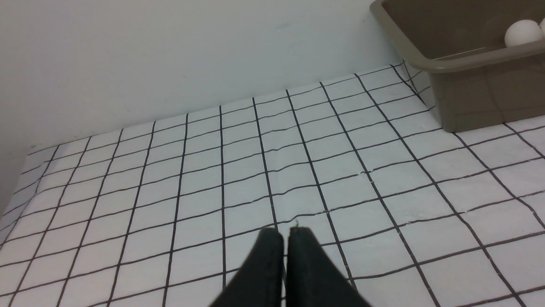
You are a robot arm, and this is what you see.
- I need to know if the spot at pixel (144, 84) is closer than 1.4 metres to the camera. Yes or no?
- yes
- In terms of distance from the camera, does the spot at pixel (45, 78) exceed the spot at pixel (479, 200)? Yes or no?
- yes
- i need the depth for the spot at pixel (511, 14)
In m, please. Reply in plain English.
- I'd say 0.516 metres.
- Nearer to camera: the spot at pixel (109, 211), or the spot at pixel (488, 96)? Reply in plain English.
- That would be the spot at pixel (488, 96).
